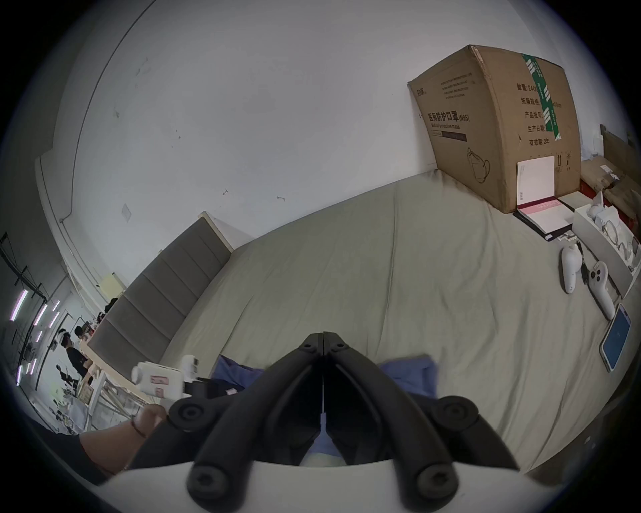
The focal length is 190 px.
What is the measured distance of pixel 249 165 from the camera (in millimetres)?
997

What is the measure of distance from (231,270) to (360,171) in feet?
3.020

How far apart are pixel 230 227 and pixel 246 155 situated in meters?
0.540

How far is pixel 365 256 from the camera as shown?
55.5 cm

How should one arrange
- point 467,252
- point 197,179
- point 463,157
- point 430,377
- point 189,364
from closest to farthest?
point 430,377 < point 189,364 < point 467,252 < point 463,157 < point 197,179

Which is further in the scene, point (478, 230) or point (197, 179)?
point (197, 179)

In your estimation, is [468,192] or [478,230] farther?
[468,192]

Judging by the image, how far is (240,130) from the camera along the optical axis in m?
0.868

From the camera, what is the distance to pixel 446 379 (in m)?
0.211

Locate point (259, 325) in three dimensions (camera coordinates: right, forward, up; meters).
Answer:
(-0.181, 0.526, -0.204)

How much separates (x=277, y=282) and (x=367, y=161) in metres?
0.770

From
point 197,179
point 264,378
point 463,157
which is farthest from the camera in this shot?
point 197,179

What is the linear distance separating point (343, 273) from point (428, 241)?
0.260m

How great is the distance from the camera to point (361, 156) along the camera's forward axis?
905 millimetres

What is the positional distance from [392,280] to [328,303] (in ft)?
0.553

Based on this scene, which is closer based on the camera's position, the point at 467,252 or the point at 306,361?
the point at 306,361

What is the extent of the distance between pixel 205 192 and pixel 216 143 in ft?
1.198

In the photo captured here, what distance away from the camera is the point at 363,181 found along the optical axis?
98.6 cm

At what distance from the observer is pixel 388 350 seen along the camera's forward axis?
11.96 inches

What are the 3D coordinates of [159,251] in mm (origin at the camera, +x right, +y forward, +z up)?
(-1744, 1571, 59)

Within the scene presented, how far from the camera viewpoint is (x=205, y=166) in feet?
3.317

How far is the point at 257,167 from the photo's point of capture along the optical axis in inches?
39.57

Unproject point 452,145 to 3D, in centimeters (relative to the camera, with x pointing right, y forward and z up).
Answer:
(54.5, 57.1, 46.2)
